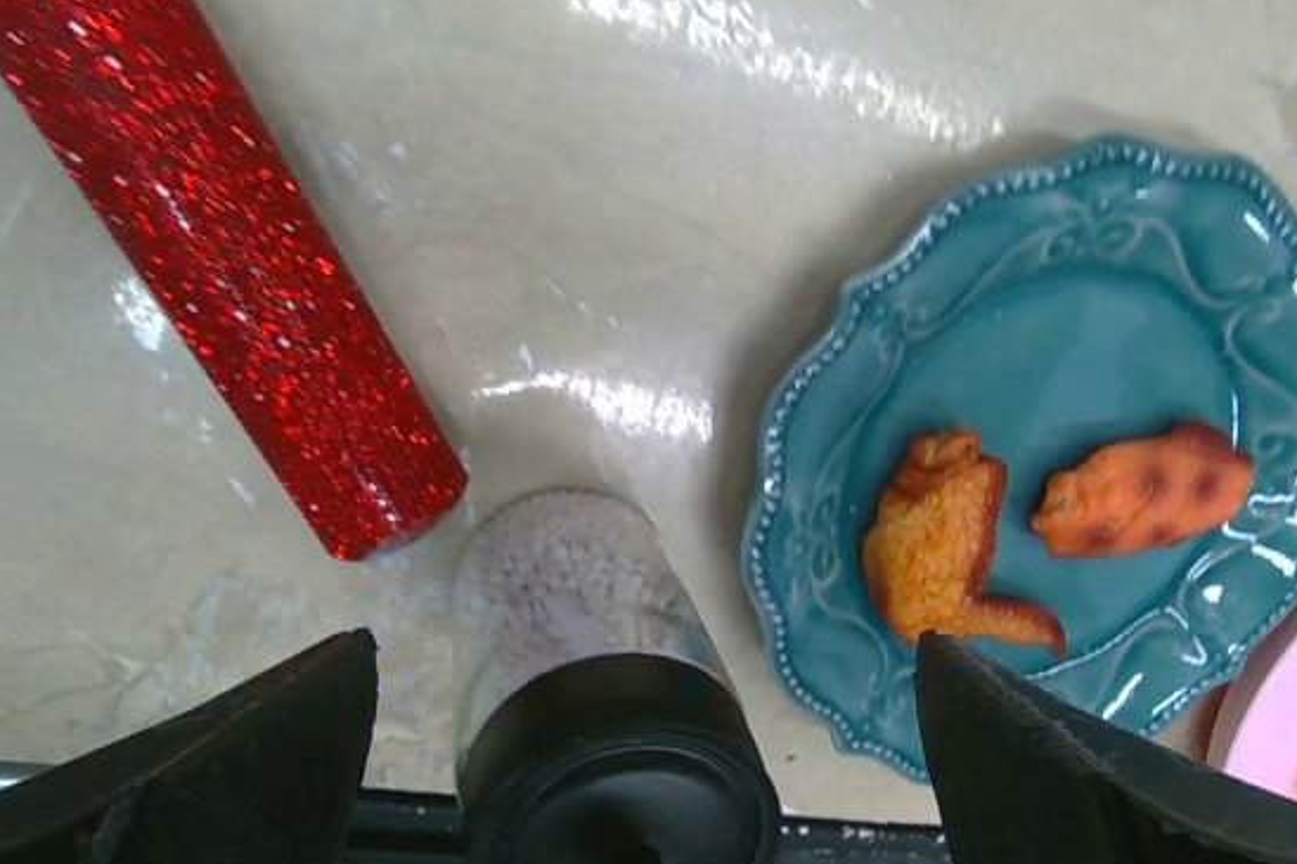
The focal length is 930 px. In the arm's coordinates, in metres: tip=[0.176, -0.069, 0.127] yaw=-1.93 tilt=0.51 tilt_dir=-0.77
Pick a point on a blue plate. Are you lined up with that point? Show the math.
Blue plate: at (1130, 287)
Going straight down, the gripper lands at: (566, 426)
Error right in the picture: about 0.165 m
Error up in the picture: about 0.036 m
Picture right, in the arm's axes = (cos(yaw), sin(yaw)) = (cos(-1.93), sin(-1.93)) = (-0.352, -0.936)
Picture up, in the arm's axes = (-sin(yaw), cos(yaw)) = (0.936, -0.352)
Move = error right * picture right + error up * picture up = 0.165 * (-0.352, -0.936) + 0.036 * (0.936, -0.352) = (-0.024, -0.167) m
Target = tip + move = (0.176, -0.069) + (-0.024, -0.167) = (0.152, -0.236) m
Length of the move = sqrt((-0.024)^2 + (-0.167)^2) = 0.169 m
Lined up (within 0.02 m)? 0.169 >= 0.02, so no
